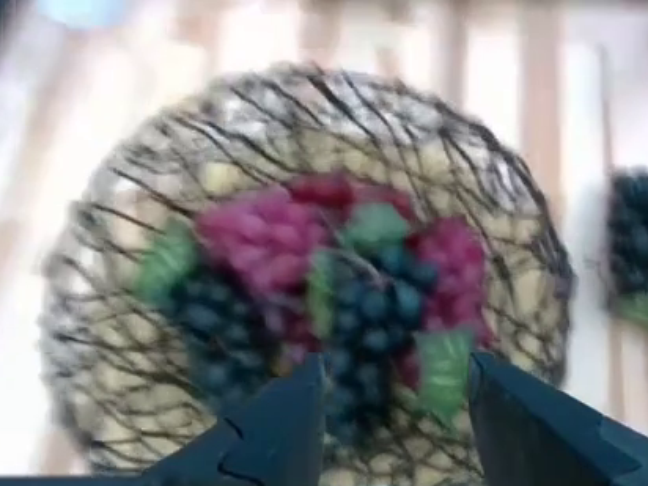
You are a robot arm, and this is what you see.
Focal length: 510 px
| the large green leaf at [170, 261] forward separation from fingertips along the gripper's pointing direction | 0.231 metres |
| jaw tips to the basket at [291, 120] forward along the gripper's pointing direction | 0.308 metres |
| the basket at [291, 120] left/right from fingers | 0.054 metres left |
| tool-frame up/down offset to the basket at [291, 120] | 0.043 metres up |
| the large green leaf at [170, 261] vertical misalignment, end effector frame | 0.045 metres down |
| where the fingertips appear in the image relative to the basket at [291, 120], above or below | below |
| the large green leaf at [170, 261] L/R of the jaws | left |
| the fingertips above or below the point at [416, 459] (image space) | above |
